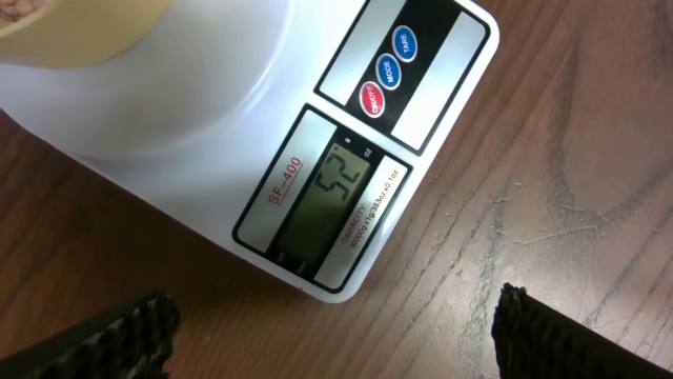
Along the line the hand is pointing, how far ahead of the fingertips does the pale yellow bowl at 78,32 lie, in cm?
4.5 cm
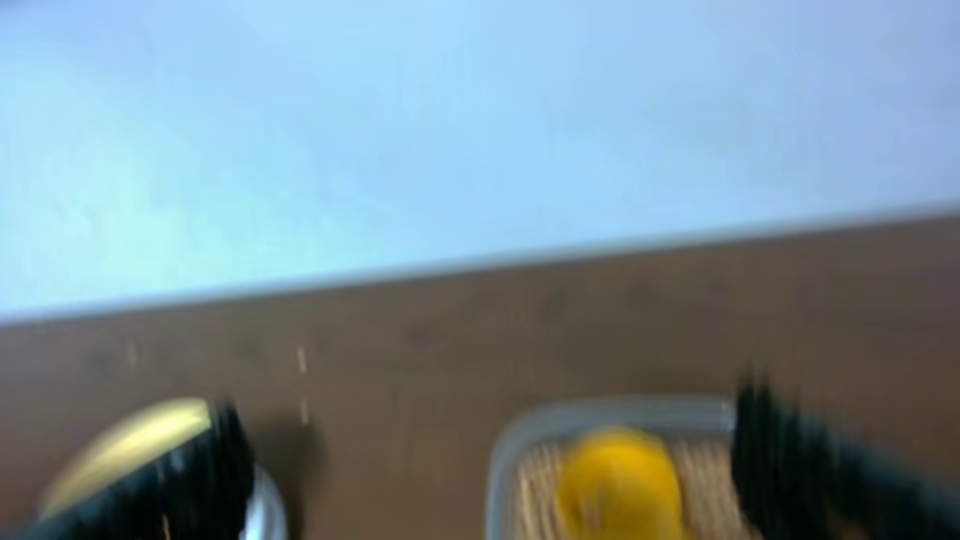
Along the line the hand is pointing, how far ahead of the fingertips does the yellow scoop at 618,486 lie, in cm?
11.3 cm
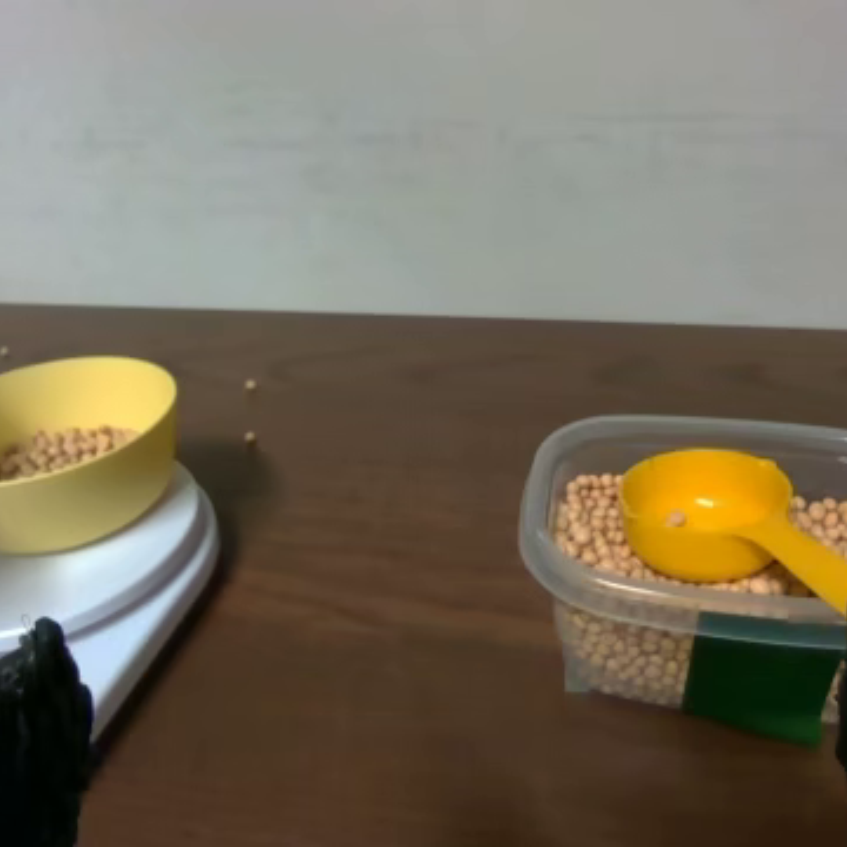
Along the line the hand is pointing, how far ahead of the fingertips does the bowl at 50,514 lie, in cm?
18.7 cm
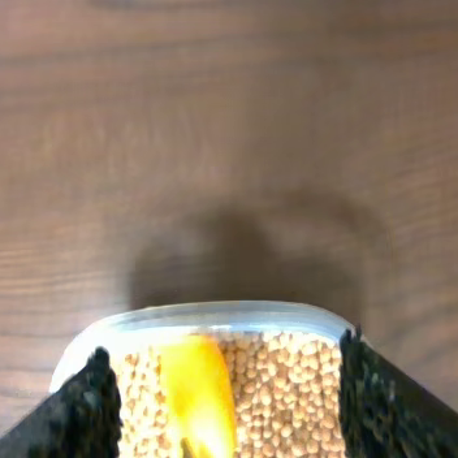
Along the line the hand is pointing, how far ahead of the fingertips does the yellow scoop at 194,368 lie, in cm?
8.8 cm
